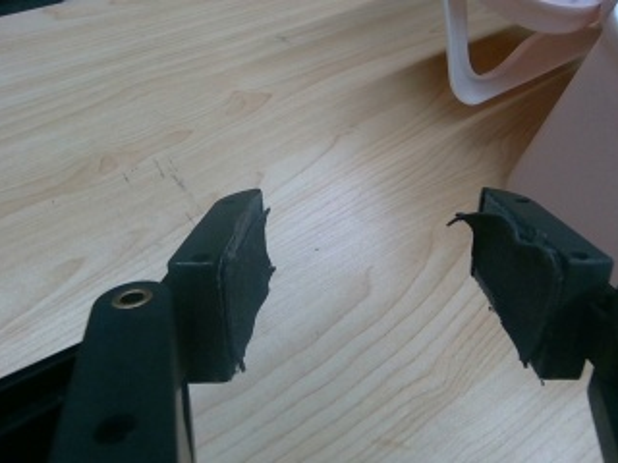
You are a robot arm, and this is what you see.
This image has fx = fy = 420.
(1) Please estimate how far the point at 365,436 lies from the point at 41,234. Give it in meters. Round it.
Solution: 0.21
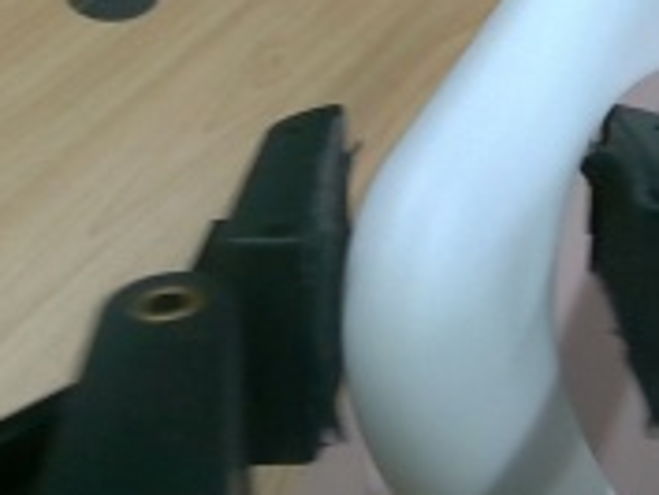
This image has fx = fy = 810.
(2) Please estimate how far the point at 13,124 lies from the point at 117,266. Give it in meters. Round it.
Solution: 0.09
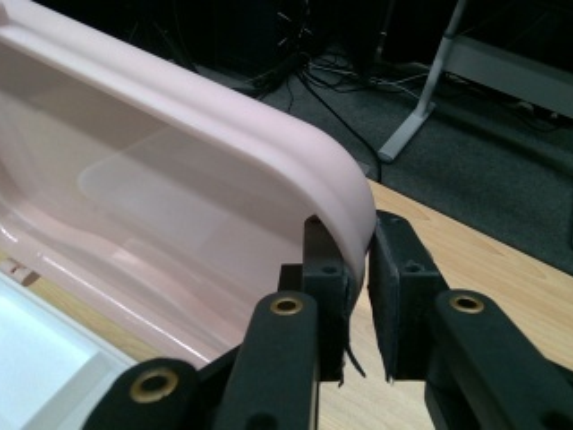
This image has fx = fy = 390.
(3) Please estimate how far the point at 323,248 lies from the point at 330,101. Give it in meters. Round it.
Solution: 1.73
